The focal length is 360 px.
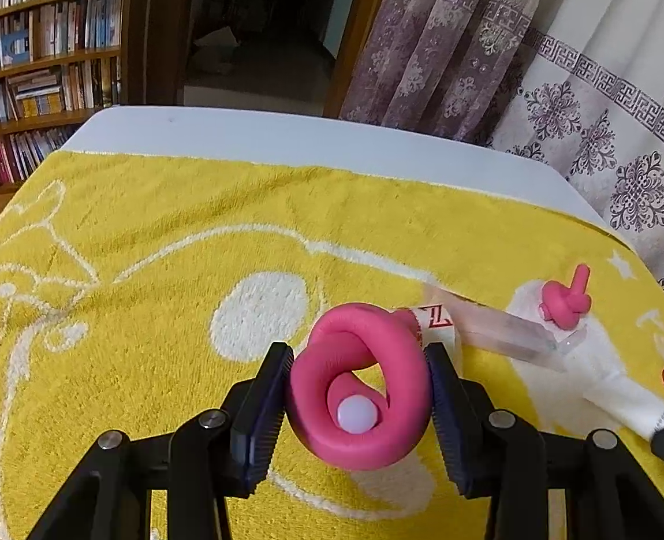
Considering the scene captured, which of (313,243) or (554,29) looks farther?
(554,29)

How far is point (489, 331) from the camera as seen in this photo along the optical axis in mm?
225

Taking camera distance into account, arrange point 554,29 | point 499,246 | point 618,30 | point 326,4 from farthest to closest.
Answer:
1. point 326,4
2. point 554,29
3. point 618,30
4. point 499,246

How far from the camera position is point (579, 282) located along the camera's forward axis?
0.856 ft

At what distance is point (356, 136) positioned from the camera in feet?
1.437

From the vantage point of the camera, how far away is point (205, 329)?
19.5cm

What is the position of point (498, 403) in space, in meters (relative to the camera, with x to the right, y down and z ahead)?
(0.102, 0.085, 0.193)

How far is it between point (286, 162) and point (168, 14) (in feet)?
4.097

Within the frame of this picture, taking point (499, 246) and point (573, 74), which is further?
point (573, 74)

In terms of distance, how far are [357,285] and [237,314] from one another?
0.084m

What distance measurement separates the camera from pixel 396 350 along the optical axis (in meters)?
0.103

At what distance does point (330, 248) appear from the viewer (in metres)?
0.266

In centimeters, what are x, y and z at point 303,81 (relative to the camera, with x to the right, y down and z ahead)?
(-23.3, -142.4, 242.6)

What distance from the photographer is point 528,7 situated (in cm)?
44.3

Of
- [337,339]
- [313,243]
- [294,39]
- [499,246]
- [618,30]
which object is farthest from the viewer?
[294,39]

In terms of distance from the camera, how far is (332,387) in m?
0.105

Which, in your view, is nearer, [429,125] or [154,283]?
[154,283]

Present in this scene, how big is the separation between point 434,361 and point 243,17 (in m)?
3.836

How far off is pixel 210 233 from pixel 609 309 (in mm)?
383

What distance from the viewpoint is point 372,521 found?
0.136 metres

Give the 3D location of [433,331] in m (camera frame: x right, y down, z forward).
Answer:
(0.054, 0.033, 0.182)

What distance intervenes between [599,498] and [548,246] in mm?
356

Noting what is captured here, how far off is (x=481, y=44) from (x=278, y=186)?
52.1 centimetres
